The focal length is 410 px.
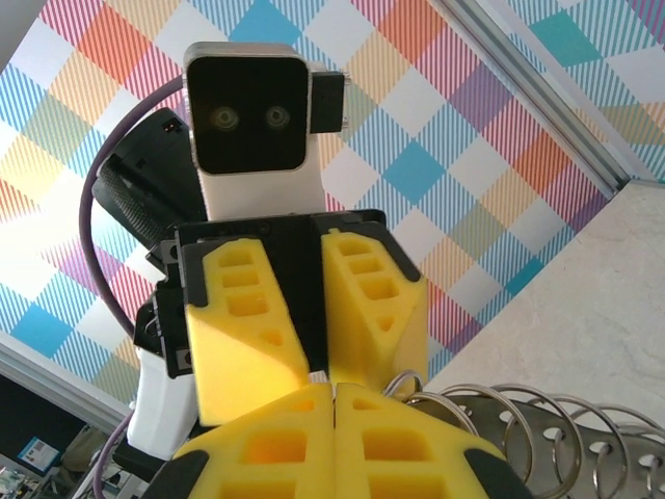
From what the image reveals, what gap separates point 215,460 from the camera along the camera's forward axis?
0.202ft

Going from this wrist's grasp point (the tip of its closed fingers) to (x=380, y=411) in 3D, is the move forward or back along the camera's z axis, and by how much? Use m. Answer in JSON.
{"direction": "back", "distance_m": 0.017}

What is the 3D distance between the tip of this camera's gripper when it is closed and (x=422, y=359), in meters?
0.03

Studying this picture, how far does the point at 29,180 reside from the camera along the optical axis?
70.8 cm

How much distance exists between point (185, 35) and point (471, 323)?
761 millimetres

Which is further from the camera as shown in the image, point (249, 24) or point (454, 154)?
point (454, 154)

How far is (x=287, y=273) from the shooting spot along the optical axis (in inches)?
6.50

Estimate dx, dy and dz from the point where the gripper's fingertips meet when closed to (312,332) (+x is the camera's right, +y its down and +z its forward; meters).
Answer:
(-0.008, -0.001, 0.080)

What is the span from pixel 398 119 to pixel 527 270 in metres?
0.41

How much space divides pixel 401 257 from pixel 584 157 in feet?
2.60

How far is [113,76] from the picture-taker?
2.207ft

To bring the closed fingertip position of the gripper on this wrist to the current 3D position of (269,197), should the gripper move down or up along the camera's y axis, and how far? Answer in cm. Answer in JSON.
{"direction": "up", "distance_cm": 5.7}

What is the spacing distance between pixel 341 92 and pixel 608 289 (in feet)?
2.09

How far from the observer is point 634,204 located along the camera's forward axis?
27.04 inches

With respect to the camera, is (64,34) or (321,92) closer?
(321,92)

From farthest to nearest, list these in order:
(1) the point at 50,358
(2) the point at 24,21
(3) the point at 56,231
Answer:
(1) the point at 50,358
(3) the point at 56,231
(2) the point at 24,21

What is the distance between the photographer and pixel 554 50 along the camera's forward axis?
0.61 metres

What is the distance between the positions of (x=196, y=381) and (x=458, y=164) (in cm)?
73.3

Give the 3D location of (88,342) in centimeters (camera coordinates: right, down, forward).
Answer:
(-47.2, 18.1, 80.1)

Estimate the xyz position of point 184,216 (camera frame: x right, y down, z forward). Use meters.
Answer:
(-0.079, -0.019, 0.224)

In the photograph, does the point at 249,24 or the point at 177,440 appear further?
the point at 249,24

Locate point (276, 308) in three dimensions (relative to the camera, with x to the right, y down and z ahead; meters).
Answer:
(-0.014, 0.015, 0.111)

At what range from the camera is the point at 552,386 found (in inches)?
23.09

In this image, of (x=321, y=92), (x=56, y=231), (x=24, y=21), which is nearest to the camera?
(x=321, y=92)

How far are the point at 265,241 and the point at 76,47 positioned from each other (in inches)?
27.84

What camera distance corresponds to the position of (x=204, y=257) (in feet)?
0.43

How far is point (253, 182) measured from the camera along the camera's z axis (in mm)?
163
